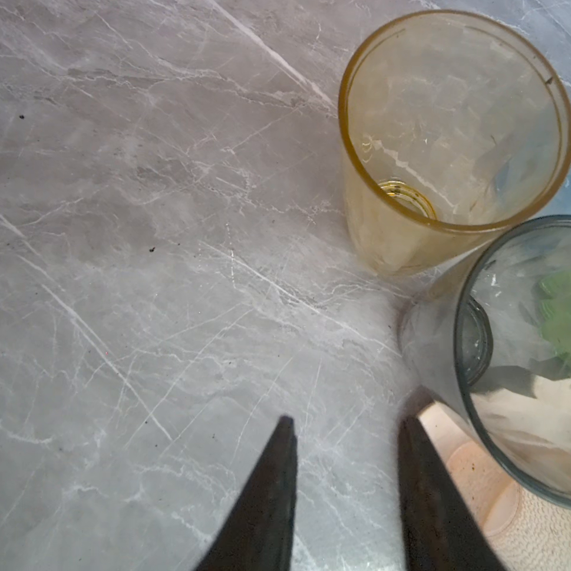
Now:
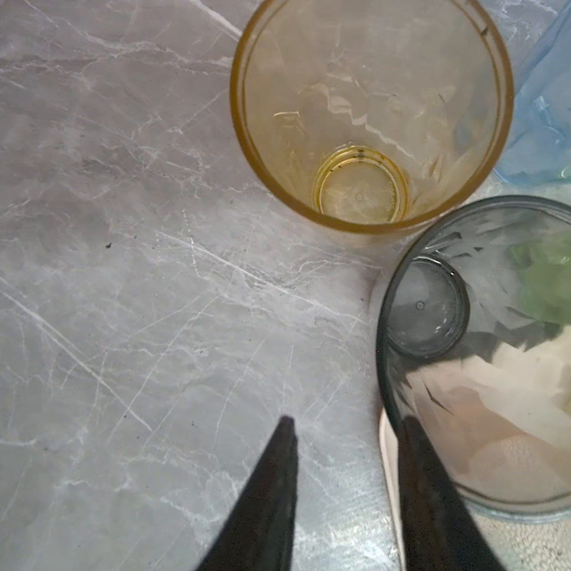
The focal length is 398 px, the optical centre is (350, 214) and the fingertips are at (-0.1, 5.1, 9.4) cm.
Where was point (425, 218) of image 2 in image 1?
[501, 226]
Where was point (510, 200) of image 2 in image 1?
[570, 220]
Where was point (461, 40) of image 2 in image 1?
[524, 89]
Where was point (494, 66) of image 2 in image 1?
[556, 109]
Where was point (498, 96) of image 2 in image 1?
[560, 133]
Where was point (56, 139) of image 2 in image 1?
[116, 145]
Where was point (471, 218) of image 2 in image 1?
[523, 240]
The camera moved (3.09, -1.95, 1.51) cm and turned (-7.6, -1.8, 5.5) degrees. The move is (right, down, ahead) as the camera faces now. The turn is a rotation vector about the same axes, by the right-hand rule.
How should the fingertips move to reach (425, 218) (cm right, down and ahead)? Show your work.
Match in image 1: (501, 226)
Lens distortion: small
With the camera's turn undone = (501, 226) rotated by (7.6, 1.8, -5.5) degrees = (515, 157)
Shift in x = 515 − 425 = 90 px
Pixels from centre = 515 − 350 = 165 px
Depth = (focal length × move right − pixels from centre × move ahead) / shift = (398 × 3.09 − 165 × 1.51) / 90 = (1229.82 − 249.15) / 90 = 980.67 / 90 = 10.9 cm
Right of the camera = (x − centre x) × depth / focal length = (425 − 350) × 10.9 / 398 = 2.1 cm
Down from the camera = (y − centre y) × depth / focal length = (218 − 214) × 10.9 / 398 = 0.1 cm
Offset = (right, down, depth) − fingertips = (2.1, 0.1, 10.9) − (-0.1, 5.1, 9.4) = (2.2, -5.0, 1.5) cm
Between the fingers? no
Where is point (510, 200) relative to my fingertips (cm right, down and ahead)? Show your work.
Match in image 1: (570, 220)
Lens distortion: small
With the camera's turn undone = (570, 220) rotated by (7.6, 1.8, -5.5) degrees = (586, 144)
Shift in x = 586 − 510 = 76 px
Pixels from centre = 586 − 350 = 236 px
Depth = (focal length × move right − pixels from centre × move ahead) / shift = (398 × 3.09 − 236 × 1.51) / 76 = (1229.82 − 356.36) / 76 = 873.46 / 76 = 11.5 cm
Right of the camera = (x − centre x) × depth / focal length = (510 − 350) × 11.5 / 398 = 4.6 cm
Down from the camera = (y − centre y) × depth / focal length = (200 − 214) × 11.5 / 398 = -0.4 cm
Offset = (right, down, depth) − fingertips = (4.6, -0.4, 11.5) − (-0.1, 5.1, 9.4) = (4.7, -5.5, 2.1) cm
Between the fingers? no
